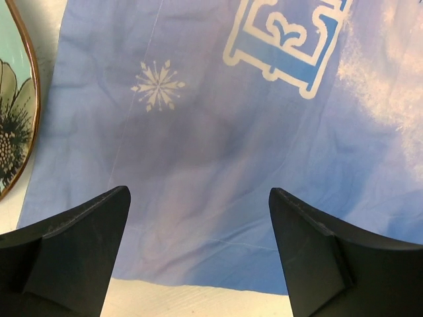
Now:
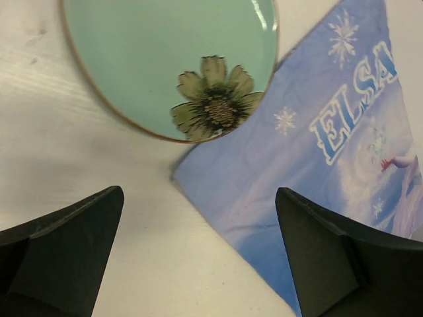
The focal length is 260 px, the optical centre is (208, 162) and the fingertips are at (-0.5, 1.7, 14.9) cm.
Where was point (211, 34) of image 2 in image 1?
out of view
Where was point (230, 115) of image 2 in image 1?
[9, 146]
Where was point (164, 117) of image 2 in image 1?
out of view
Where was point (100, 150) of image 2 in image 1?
out of view
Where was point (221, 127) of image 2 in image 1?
[4, 175]
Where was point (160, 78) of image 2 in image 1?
out of view
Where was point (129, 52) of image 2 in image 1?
out of view
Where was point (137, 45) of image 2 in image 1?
out of view
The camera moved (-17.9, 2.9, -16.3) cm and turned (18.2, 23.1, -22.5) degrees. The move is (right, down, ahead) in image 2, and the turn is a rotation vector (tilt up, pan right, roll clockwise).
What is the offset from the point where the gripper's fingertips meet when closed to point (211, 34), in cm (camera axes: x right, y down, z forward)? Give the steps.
In image 1: out of view, so can't triangulate
Depth ≈ 24.7 cm
Right of the camera ≈ 0.3 cm
Down from the camera ≈ -12.4 cm
Offset = (right, down, depth) − fingertips = (0.3, -12.4, 24.7) − (-0.5, 1.7, 14.9) = (0.8, -14.1, 9.8) cm
Between the fingers? no
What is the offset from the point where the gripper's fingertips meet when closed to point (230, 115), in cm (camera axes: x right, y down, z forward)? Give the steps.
In image 1: (9, 146)
Lens distortion: small
With the camera's turn undone = (9, 146) rotated by (-18.2, -23.1, 22.5) degrees = (-215, 98)
Disparity in x = -215 − 230 = -445 px
Pixels from centre = -215 − 208 = -423 px
Depth = (focal length × move right − pixels from centre × move ahead) / disparity = (260 × (-17.9) − (-423) × (-16.3)) / (-445) = (-4654 − 6894.9) / (-445) = -11548.9 / (-445) = 26.0 cm
Right of the camera = (x − centre x) × depth / focal length = (230 − 208) × 26.0 / 260 = 2.2 cm
Down from the camera = (y − centre y) × depth / focal length = (115 − 162) × 26.0 / 260 = -4.7 cm
Offset = (right, down, depth) − fingertips = (2.2, -4.7, 26.0) − (-0.5, 1.7, 14.9) = (2.7, -6.4, 11.1) cm
Between the fingers? no
